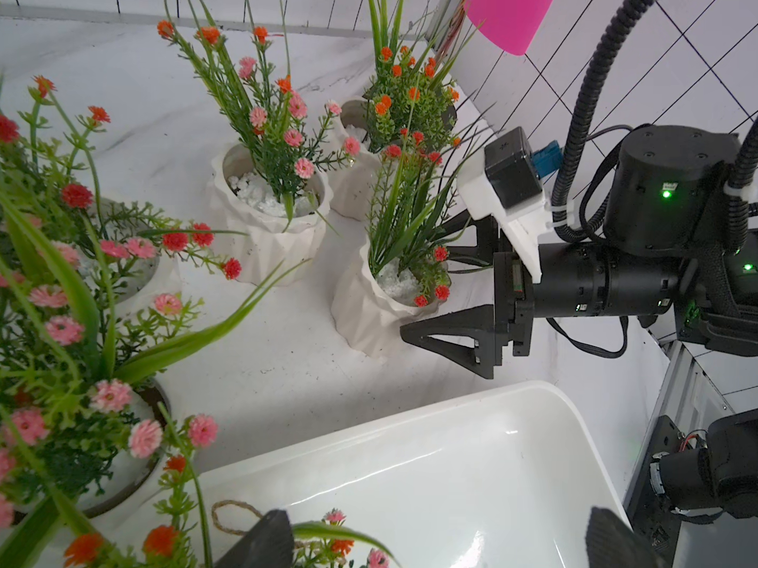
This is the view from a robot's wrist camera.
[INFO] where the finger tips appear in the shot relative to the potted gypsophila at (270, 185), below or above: below
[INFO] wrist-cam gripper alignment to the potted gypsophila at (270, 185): 116 millimetres left / 53 millimetres up
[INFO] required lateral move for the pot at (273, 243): left
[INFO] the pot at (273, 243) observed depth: 270 millimetres
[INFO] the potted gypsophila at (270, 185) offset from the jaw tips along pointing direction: 212 millimetres
